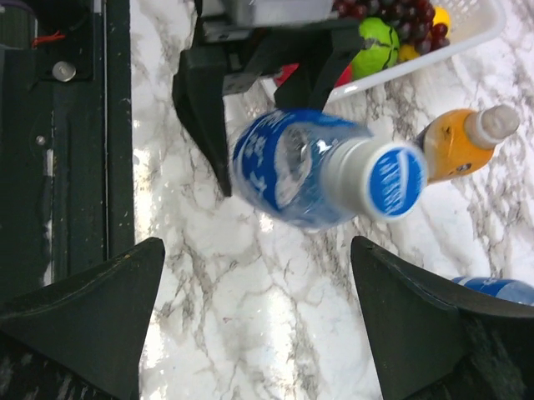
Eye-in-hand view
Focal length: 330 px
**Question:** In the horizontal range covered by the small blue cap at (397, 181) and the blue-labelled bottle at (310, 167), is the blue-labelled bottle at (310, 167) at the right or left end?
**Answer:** Left.

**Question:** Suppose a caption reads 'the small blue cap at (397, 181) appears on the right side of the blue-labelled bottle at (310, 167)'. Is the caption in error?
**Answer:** No.

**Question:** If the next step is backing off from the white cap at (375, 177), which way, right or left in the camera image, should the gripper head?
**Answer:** Left.

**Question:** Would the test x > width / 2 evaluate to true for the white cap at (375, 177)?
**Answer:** Yes.

